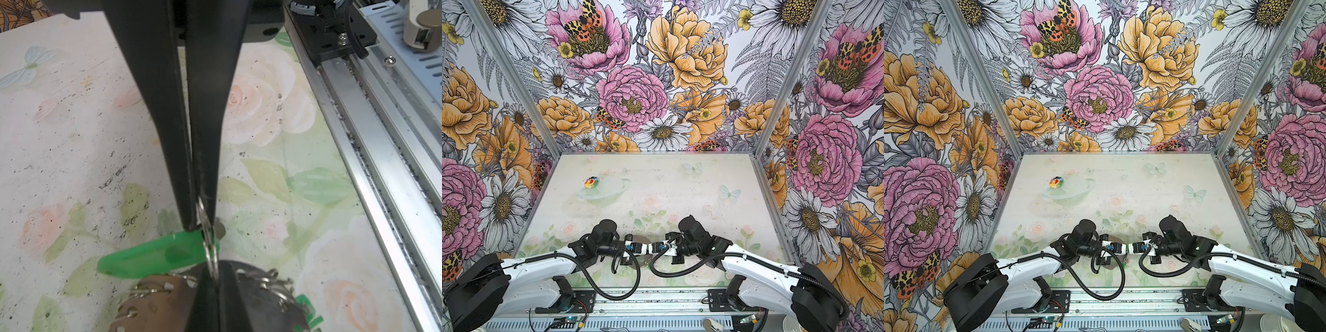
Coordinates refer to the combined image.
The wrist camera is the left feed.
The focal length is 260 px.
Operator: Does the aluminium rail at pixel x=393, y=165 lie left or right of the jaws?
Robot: Right, no doubt.
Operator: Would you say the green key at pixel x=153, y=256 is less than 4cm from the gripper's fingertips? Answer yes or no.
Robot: yes
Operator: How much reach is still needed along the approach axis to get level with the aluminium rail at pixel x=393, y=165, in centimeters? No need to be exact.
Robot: Looks like 11cm.
